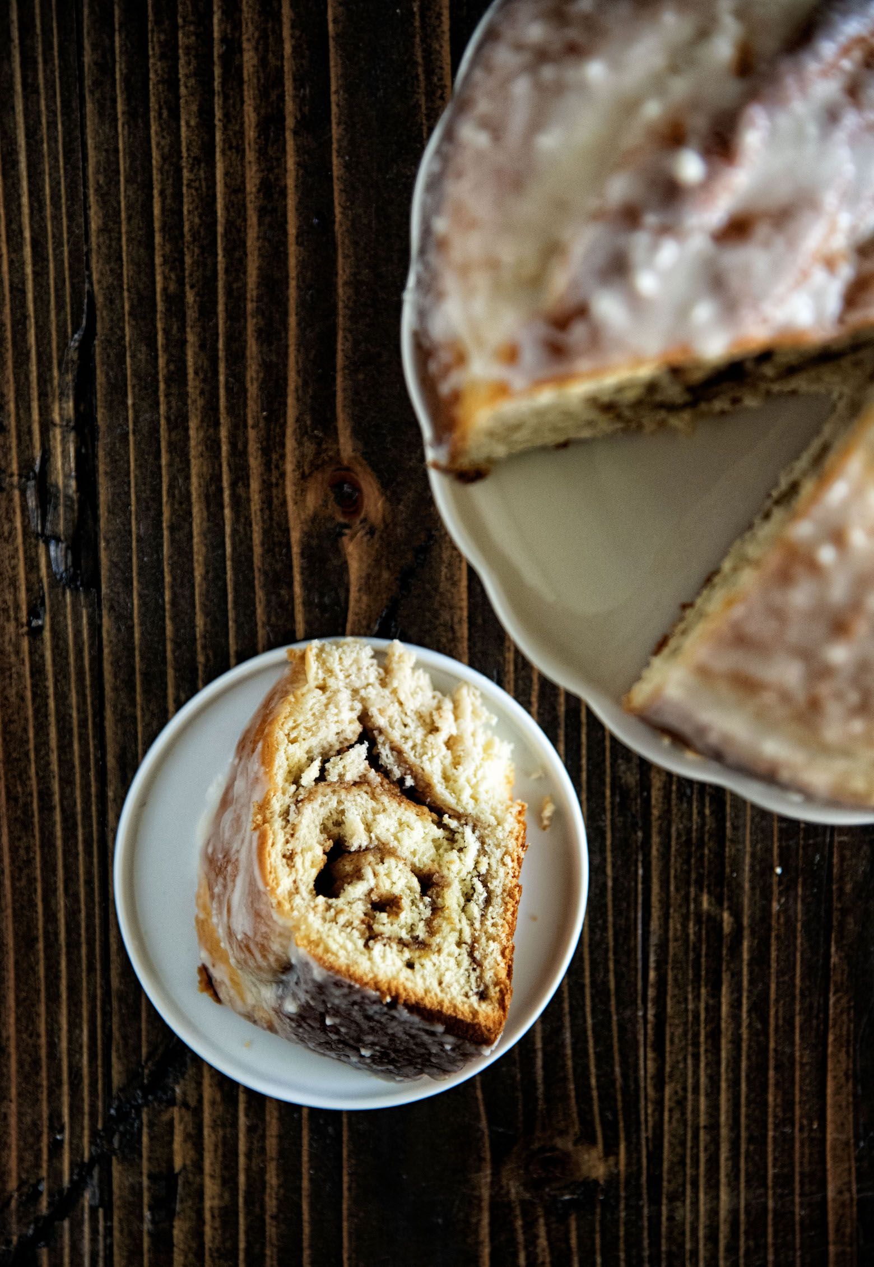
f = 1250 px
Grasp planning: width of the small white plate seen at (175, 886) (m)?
0.160m
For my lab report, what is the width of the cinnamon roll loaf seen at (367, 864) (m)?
0.103m
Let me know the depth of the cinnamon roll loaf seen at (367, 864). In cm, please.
39.2cm
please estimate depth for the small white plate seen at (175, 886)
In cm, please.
43.3cm
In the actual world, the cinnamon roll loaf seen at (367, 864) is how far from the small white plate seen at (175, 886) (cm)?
8.2cm
